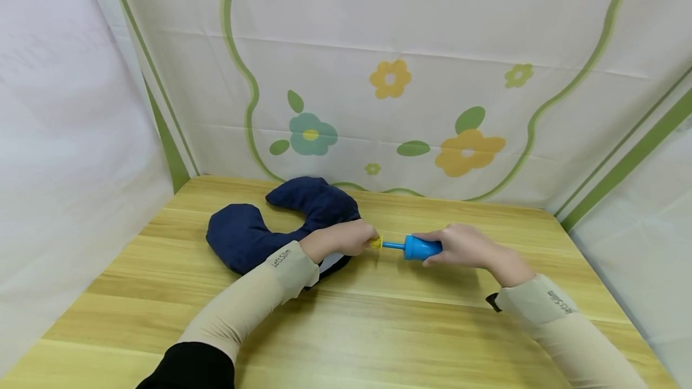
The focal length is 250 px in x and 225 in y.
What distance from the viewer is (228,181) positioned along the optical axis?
704mm

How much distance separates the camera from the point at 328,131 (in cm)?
60.0

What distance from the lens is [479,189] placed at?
2.198 ft

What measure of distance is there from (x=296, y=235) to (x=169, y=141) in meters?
0.407

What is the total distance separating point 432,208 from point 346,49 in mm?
469

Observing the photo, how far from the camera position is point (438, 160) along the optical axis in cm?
62.3

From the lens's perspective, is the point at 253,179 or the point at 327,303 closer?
the point at 327,303

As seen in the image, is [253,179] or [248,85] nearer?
[248,85]

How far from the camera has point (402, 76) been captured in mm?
490

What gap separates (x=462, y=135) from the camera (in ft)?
1.872

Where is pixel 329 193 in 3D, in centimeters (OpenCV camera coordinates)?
(-3.8, -0.3, 56.4)

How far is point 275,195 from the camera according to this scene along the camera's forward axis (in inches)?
24.35

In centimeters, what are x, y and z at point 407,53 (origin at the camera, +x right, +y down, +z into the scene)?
(11.2, -28.8, 46.1)

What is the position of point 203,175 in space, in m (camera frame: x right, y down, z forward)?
(-0.415, -0.063, 0.727)

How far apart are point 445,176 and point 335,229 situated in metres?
0.389

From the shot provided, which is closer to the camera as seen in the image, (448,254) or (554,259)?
(448,254)

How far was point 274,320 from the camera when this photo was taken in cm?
43.8

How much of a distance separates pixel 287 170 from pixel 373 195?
250 millimetres

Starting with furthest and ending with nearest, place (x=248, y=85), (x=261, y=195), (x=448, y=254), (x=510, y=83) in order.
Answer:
1. (x=261, y=195)
2. (x=248, y=85)
3. (x=510, y=83)
4. (x=448, y=254)

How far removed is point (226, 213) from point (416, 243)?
0.395 metres

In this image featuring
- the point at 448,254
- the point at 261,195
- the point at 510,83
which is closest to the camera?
the point at 448,254

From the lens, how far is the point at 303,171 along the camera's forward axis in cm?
68.6

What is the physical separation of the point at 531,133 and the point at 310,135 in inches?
19.79
